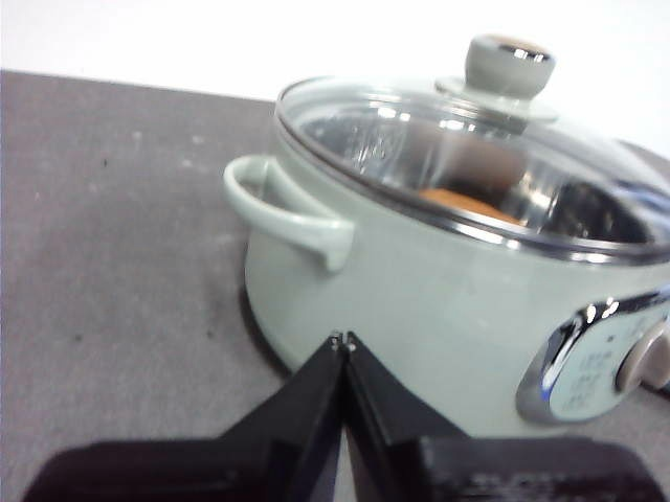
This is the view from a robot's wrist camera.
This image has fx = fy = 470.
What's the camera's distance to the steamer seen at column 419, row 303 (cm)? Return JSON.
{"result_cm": 20.1}

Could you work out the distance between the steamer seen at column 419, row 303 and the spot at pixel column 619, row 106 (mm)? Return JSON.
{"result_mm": 1050}

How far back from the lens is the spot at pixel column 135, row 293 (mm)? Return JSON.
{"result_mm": 322}

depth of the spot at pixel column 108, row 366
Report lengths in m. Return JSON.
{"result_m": 0.268}

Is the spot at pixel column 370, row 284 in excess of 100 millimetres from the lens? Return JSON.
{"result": true}

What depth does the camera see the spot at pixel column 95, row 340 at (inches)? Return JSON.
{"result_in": 11.1}

